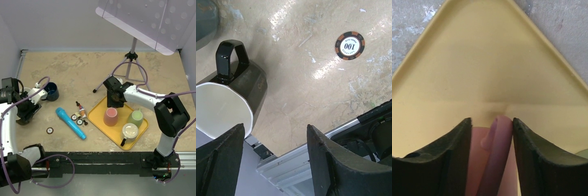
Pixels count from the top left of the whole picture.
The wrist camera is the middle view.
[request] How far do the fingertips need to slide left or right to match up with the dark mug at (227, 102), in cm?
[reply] Left: 6.0 centimeters.
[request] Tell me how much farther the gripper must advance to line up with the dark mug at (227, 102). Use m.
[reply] 0.056 meters.
